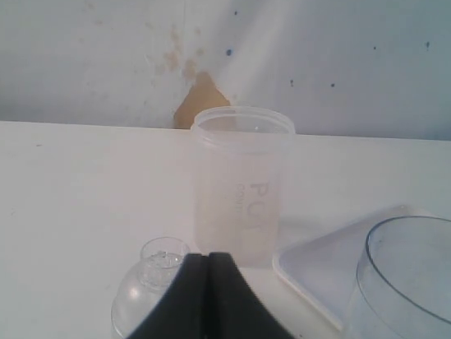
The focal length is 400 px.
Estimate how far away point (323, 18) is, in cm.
62.5
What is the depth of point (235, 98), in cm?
69.1
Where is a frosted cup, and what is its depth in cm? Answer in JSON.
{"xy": [241, 142], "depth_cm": 34.9}
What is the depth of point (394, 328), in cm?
19.0
